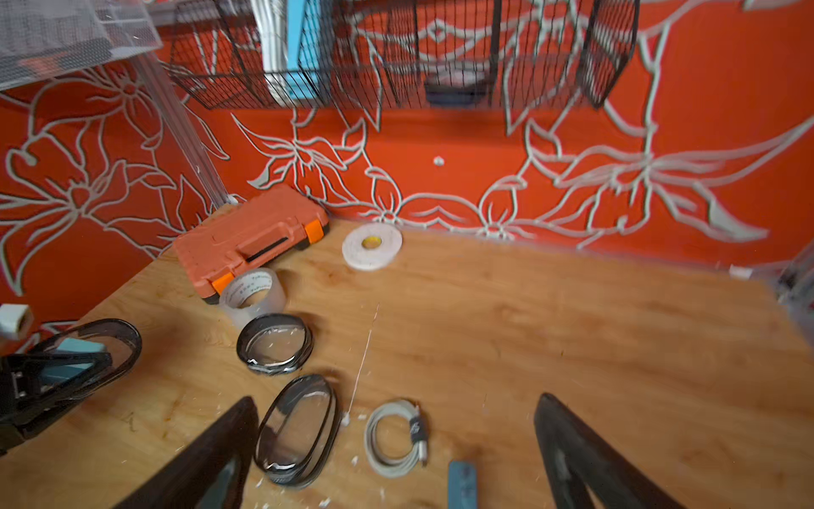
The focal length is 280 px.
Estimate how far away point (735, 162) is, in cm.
40.4
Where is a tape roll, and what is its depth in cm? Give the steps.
Position in the image: (371, 244)
Endpoints: (342, 247), (400, 247)
Span in the image = 400 - 342 = 58 px
Actual span ≈ 12.2 cm
Distance = focal length * actual span / span in the image = 280 * 12.2 / 58 = 58.9 cm
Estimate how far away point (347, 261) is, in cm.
56.2
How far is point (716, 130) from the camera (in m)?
0.393
